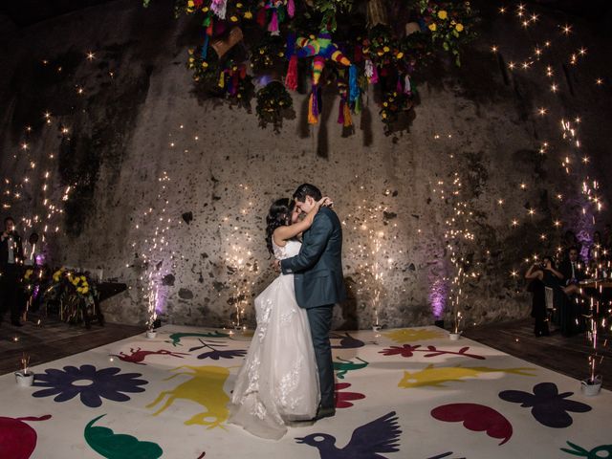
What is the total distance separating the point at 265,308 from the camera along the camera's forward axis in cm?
297

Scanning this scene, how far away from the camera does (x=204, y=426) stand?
8.87 feet

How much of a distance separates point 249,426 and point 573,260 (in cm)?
476

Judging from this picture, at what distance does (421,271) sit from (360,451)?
154 inches

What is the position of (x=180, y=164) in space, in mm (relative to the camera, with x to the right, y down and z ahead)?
(-1762, -904, 6273)

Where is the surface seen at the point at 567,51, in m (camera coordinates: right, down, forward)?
(4.28, -2.92, 7.32)

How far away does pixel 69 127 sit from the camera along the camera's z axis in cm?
696

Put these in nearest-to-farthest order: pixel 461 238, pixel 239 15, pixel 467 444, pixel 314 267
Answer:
pixel 467 444 → pixel 314 267 → pixel 239 15 → pixel 461 238

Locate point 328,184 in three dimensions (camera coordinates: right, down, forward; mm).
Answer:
(305, -617, 6082)

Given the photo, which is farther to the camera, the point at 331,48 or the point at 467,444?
the point at 331,48

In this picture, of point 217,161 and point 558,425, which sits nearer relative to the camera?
point 558,425

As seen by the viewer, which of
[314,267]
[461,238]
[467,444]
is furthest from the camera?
[461,238]

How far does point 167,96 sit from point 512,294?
5661mm

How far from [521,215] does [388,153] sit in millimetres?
2085

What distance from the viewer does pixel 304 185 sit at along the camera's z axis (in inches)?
118

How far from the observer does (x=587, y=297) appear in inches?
213

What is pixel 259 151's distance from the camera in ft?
20.3

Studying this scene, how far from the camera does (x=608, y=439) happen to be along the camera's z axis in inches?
98.4

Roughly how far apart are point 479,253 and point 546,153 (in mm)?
1918

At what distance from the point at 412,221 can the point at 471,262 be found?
3.24ft

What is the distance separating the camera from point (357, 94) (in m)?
5.40

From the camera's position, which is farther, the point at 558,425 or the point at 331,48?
the point at 331,48

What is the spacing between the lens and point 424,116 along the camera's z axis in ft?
20.9
